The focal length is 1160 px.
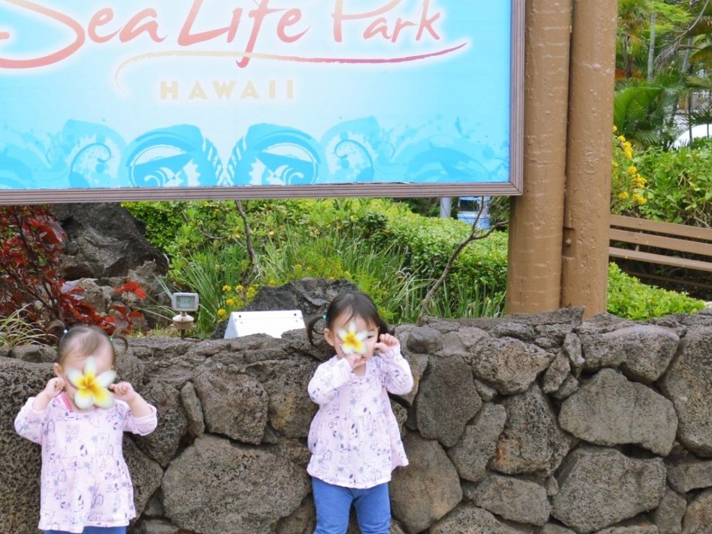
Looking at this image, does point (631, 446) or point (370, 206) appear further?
point (370, 206)

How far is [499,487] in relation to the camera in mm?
4429

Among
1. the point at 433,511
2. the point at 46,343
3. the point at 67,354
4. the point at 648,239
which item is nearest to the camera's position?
the point at 67,354

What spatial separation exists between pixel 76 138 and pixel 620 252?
808 cm

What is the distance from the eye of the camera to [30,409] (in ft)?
11.8

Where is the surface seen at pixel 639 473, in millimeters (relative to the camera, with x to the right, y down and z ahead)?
(1094, 799, 4647)

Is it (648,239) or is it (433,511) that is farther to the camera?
(648,239)

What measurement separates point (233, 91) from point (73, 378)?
1587 mm

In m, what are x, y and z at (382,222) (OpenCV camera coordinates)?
(0.17, -0.30, 7.78)

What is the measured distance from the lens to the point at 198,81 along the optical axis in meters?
4.61

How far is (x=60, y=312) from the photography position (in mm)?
5543

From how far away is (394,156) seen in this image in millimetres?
4896

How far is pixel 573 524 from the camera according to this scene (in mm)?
4566

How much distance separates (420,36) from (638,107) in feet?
39.0

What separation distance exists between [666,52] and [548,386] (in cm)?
1520

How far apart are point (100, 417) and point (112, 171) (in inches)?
48.8

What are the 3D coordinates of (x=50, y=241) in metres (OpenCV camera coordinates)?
(-1.53, -0.13, 5.74)

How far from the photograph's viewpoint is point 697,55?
60.6 ft

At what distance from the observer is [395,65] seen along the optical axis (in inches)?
192

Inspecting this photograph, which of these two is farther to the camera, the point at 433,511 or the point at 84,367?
the point at 433,511

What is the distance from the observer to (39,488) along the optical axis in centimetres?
376

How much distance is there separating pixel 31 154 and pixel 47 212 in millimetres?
1846

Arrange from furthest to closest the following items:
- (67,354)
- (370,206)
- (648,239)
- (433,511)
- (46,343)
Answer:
(648,239)
(370,206)
(46,343)
(433,511)
(67,354)
